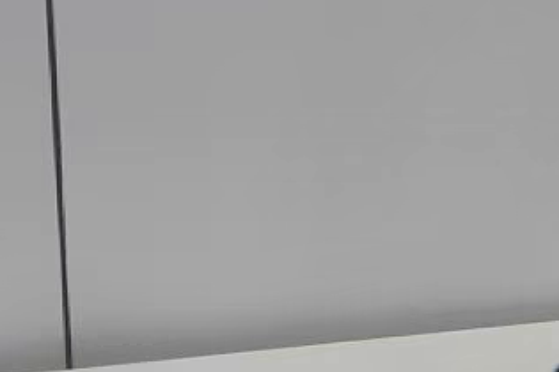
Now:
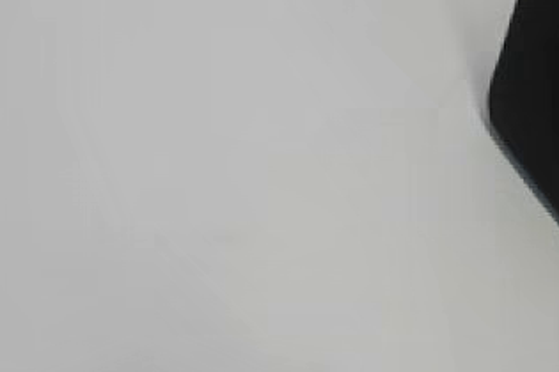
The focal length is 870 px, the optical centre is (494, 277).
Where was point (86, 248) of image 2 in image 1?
out of view
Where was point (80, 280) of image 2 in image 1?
out of view
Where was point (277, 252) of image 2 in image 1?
out of view
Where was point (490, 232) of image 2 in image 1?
out of view
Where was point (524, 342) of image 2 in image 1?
out of view
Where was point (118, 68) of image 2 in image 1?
out of view
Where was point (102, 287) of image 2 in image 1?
out of view
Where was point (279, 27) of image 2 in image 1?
out of view
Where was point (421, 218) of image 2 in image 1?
out of view
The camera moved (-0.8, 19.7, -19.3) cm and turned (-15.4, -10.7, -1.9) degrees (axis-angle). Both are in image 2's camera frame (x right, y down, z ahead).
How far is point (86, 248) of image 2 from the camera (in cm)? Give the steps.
In image 1: out of view, so can't triangulate
Depth: about 43.1 cm
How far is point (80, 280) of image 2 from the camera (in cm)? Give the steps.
In image 1: out of view, so can't triangulate
Depth: about 41.8 cm
